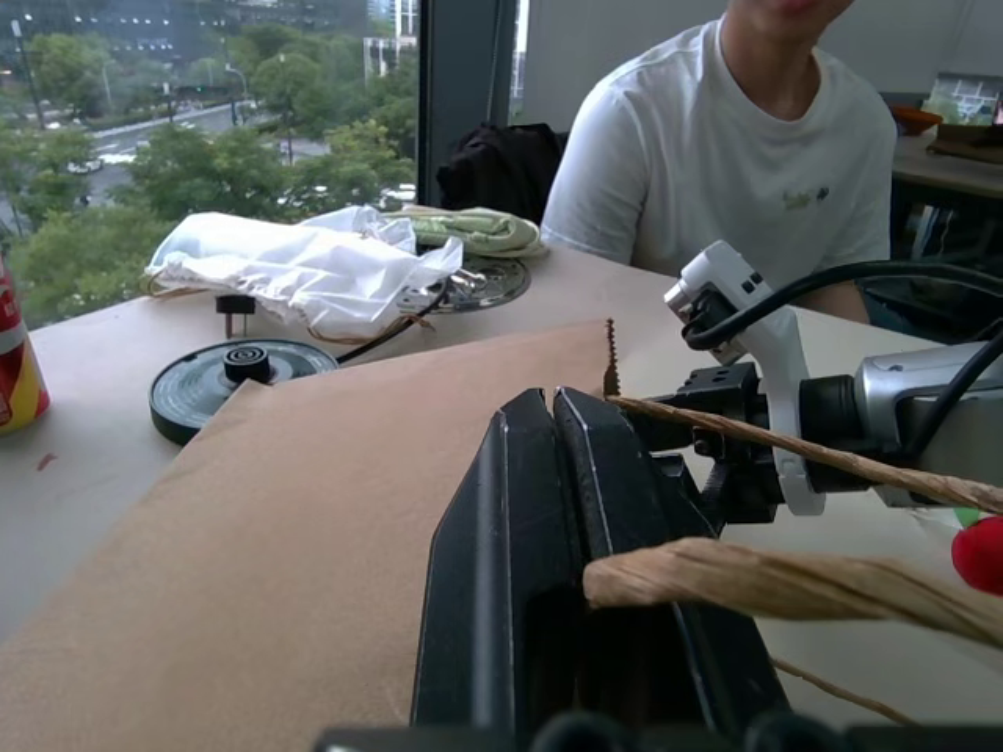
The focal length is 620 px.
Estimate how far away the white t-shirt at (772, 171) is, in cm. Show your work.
Physical size: about 42.1 cm
Edge pixels: (578, 115), (888, 205)
Size in the image = sqrt((888 - 578)^2 + (205 - 115)^2) = 323 px
Distance = focal length * physical size / size in the image = 620 * 42.1 / 323 = 80.8 cm
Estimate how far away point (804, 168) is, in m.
0.754
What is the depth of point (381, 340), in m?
0.473
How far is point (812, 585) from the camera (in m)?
0.062
